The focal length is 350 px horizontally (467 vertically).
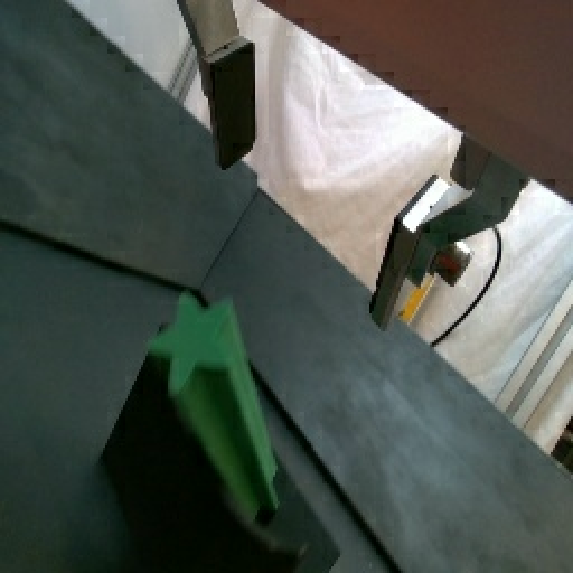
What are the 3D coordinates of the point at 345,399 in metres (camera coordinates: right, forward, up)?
(0.078, 0.416, -0.098)

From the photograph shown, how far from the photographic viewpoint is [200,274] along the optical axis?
51.4 centimetres

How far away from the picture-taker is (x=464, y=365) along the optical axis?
526 mm

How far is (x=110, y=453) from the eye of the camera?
210 millimetres

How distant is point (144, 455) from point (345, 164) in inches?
22.23

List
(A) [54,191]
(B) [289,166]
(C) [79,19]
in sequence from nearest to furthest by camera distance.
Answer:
(A) [54,191], (C) [79,19], (B) [289,166]

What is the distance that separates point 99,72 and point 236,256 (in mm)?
253

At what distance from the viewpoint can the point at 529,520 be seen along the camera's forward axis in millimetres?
346

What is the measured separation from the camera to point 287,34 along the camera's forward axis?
0.798 m

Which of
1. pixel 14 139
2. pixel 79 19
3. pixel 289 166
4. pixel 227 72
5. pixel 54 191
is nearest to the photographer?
pixel 227 72

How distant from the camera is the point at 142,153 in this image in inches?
17.46

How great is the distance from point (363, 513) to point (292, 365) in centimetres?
15.0

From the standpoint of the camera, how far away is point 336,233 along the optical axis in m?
0.649

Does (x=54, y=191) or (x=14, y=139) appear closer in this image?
(x=14, y=139)

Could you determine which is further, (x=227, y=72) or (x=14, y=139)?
(x=14, y=139)

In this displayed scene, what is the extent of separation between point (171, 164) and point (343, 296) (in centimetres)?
27.9

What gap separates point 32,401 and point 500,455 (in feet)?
1.433

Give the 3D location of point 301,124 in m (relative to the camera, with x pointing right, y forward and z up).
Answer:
(0.044, 0.729, 0.258)

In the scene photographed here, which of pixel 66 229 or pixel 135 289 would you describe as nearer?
pixel 66 229

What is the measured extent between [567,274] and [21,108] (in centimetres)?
66.6

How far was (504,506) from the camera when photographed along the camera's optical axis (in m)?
0.351

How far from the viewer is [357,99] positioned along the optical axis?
27.27 inches

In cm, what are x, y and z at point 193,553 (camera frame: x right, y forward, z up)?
(-4.2, 16.9, -9.7)
